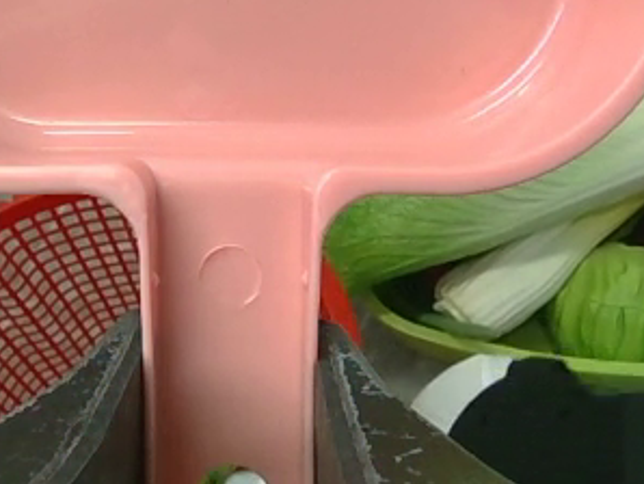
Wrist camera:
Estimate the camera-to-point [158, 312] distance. about 12.6 centimetres
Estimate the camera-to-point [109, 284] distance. about 51.1 centimetres
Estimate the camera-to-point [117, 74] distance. about 14.4 centimetres
